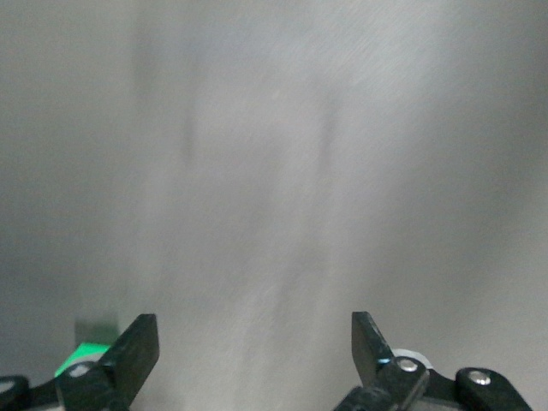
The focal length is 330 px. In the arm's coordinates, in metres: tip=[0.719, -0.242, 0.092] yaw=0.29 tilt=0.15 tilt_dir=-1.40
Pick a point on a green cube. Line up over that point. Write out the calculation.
Green cube: at (85, 351)
Where the gripper would land: (265, 259)
Offset right in the image ≈ -0.150 m
Offset up in the image ≈ -0.074 m
Image right, in the arm's axes = (cos(yaw), sin(yaw)) = (cos(0.29), sin(0.29)) = (0.958, 0.286)
Image up, in the arm's axes = (-sin(yaw), cos(yaw)) = (-0.286, 0.958)
Move = offset right · image right + offset up · image up = -0.150 · (0.958, 0.286) + (-0.074) · (-0.286, 0.958) = (-0.123, -0.114) m
Goal = tip + move = (0.719, -0.242) + (-0.123, -0.114) = (0.596, -0.356) m
Distance to move = √((-0.123)² + (-0.114)²) = 0.168 m
Lined up to begin with (within 0.02 m)? 0.168 ≥ 0.02, so no
